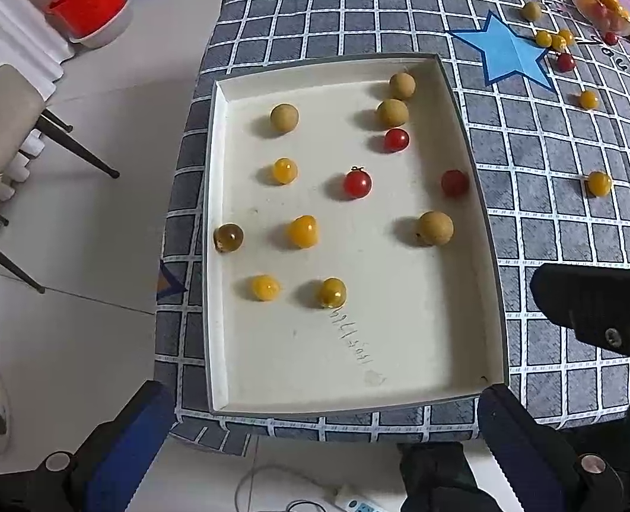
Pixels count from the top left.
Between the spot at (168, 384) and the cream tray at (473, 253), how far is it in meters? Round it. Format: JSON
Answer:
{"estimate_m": 0.27}
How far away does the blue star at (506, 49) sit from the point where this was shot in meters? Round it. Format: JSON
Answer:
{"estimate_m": 0.32}
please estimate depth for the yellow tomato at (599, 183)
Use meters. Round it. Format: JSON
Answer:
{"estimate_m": 0.25}
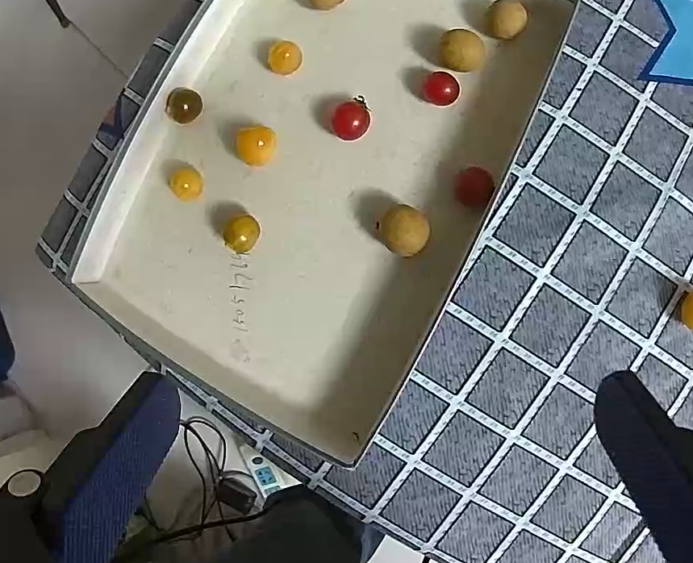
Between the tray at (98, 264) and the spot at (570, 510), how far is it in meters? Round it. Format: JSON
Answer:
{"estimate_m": 0.34}
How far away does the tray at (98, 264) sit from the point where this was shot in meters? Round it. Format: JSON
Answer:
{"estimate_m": 0.30}
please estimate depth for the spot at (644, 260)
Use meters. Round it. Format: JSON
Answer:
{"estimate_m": 0.25}
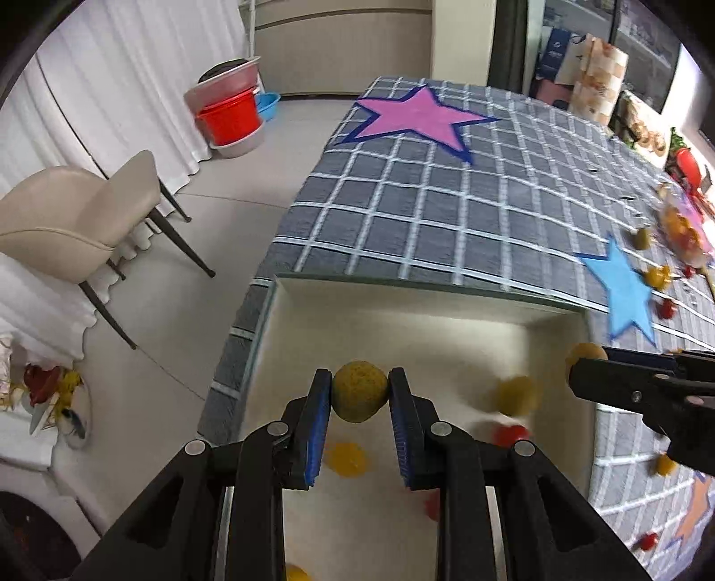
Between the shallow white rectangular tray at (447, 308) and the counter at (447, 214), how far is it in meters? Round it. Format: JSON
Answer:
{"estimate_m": 0.10}
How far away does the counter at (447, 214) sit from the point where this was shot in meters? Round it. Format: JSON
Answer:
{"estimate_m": 0.22}
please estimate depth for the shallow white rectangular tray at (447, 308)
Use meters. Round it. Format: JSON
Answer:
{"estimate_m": 0.17}
